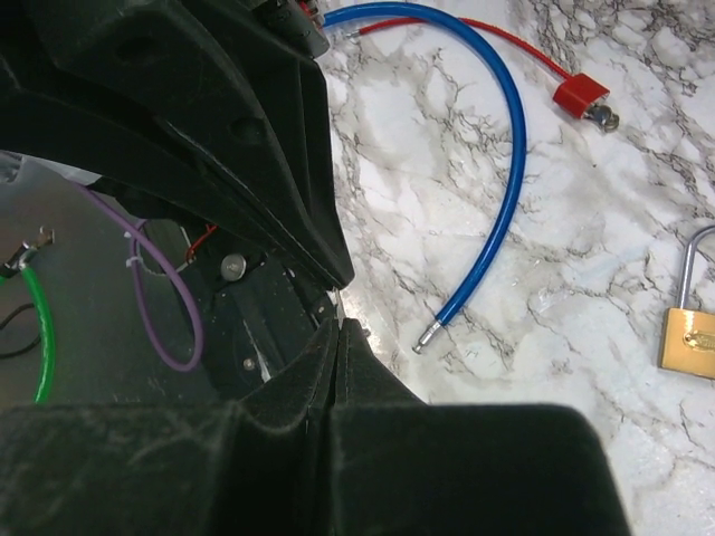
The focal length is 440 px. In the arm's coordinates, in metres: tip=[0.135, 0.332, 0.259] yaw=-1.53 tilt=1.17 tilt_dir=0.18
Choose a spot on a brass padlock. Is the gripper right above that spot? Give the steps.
Brass padlock: at (688, 329)
Where the gripper would land: (445, 366)
Offset right in the picture ~ 0.176 m
Offset up in the picture ~ 0.018 m
Picture right, in the arm's axes = (cos(yaw), sin(yaw)) = (cos(-1.53), sin(-1.53)) = (0.041, -0.999)
Picture up, in the arm's axes = (-sin(yaw), cos(yaw)) = (0.999, 0.041)
Move = offset right * picture right + offset up * picture up = 0.176 * (0.041, -0.999) + 0.018 * (0.999, 0.041) = (0.025, -0.175) m
Goal = tip + move = (0.135, 0.332) + (0.025, -0.175) = (0.160, 0.157) m
Length of the move = sqrt(0.025**2 + (-0.175)**2) = 0.177 m
Lined up (within 0.02 m)? 0.177 >= 0.02, so no
